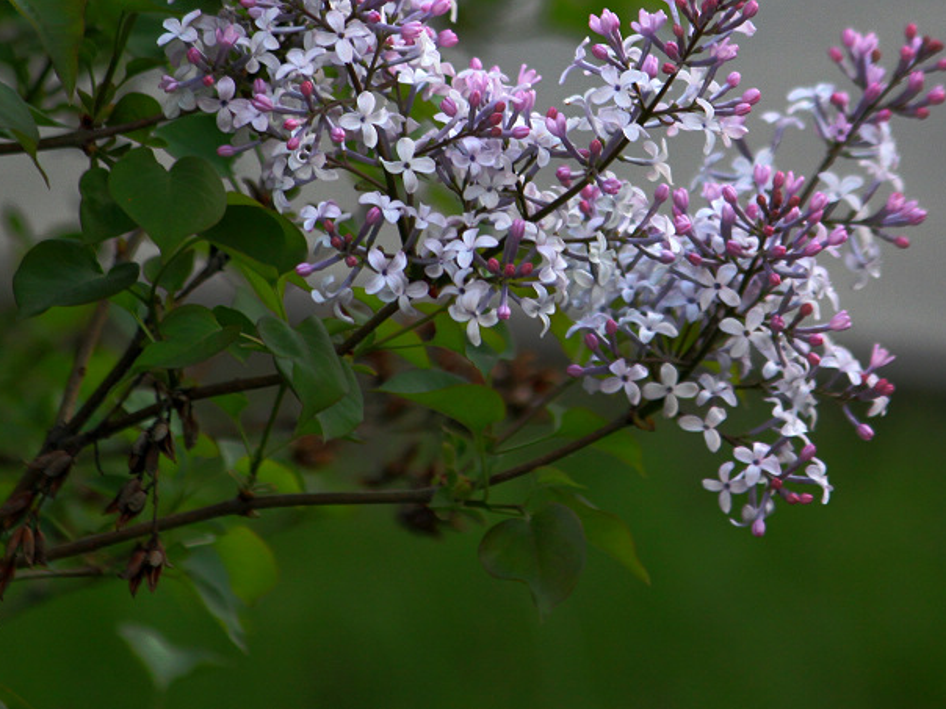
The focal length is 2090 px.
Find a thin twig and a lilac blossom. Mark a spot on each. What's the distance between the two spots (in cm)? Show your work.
Thin twig: pixel (320, 500), depth ≈ 54.4 cm
Lilac blossom: pixel (552, 172), depth ≈ 53.1 cm
Offset in the image plane ≈ 10.4 cm
Depth offset = 54.4 - 53.1 = 1.3 cm
Distance = √(offset in the image plane² + depth offset²) = √(10.4² + 1.3²) = 10.5 cm
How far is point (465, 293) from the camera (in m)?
0.508
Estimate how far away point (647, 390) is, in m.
0.528
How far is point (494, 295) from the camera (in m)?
0.514
